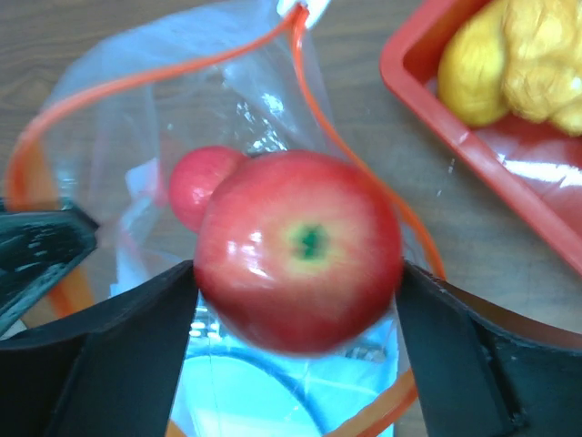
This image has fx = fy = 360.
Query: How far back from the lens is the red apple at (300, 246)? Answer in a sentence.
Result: The distance between the lens and the red apple at (300, 246) is 12.3 cm.
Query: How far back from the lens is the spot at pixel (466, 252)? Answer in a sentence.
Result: The distance between the lens and the spot at pixel (466, 252) is 27.9 cm.
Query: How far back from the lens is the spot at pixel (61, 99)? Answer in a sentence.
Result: The distance between the lens and the spot at pixel (61, 99) is 40.7 cm.
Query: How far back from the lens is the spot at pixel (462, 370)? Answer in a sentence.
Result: The distance between the lens and the spot at pixel (462, 370) is 8.7 cm.
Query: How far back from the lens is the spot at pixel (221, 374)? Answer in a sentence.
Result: The distance between the lens and the spot at pixel (221, 374) is 35.1 cm.
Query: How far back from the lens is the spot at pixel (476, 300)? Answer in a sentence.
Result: The distance between the lens and the spot at pixel (476, 300) is 9.8 cm.
